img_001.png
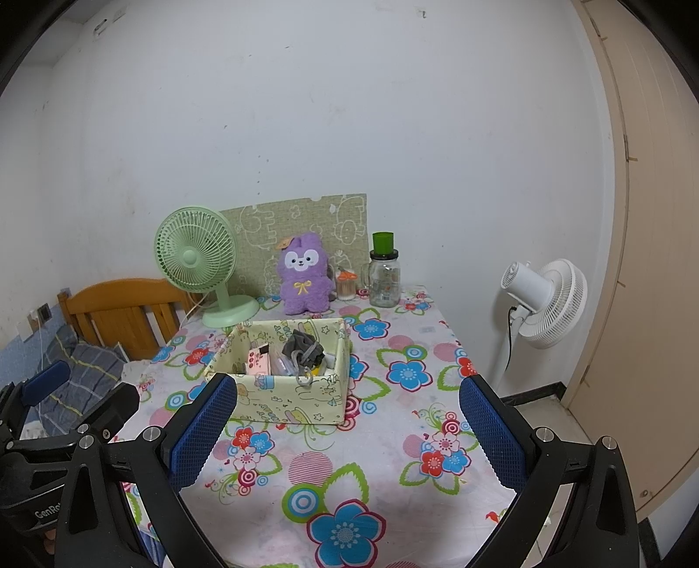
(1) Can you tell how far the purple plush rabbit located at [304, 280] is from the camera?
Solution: Somewhere near 672 mm.
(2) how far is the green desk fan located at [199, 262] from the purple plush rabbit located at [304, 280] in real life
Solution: approx 264 mm
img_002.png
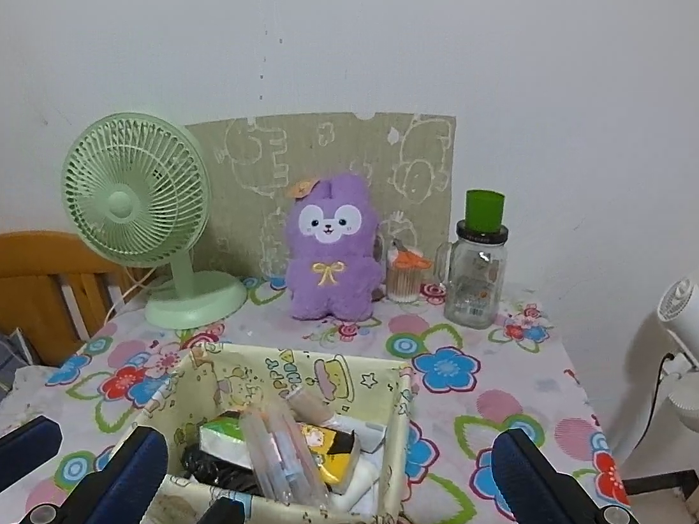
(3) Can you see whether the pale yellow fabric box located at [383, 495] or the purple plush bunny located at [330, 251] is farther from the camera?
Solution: That's the purple plush bunny.
